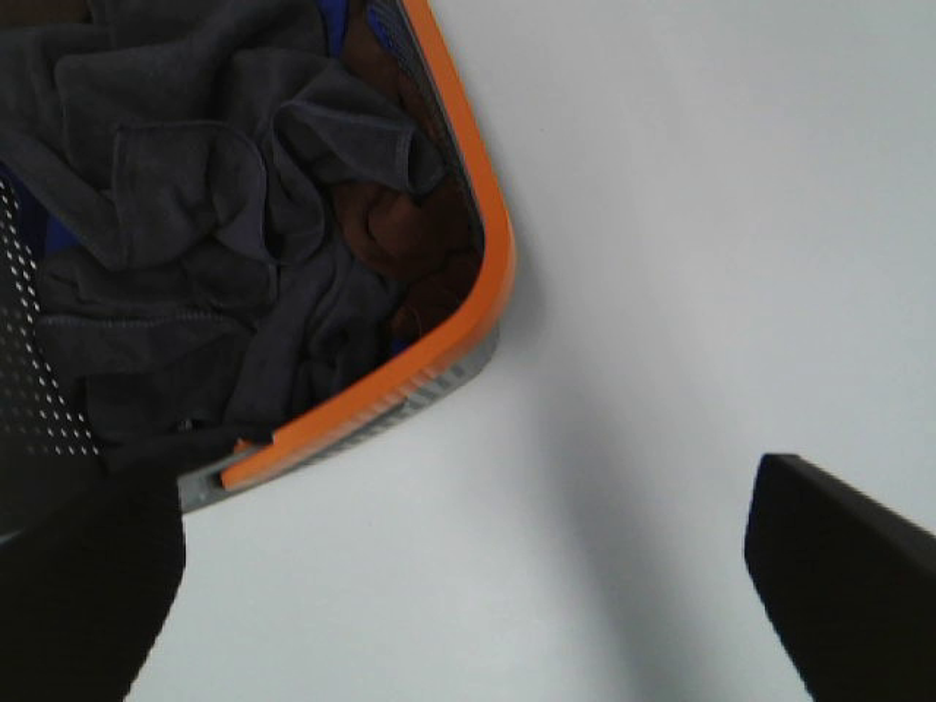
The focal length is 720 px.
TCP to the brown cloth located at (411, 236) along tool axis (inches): 10.3
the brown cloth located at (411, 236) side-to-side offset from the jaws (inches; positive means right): -0.9
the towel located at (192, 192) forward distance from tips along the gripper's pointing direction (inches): 11.4
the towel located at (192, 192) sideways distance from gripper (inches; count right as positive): -5.6
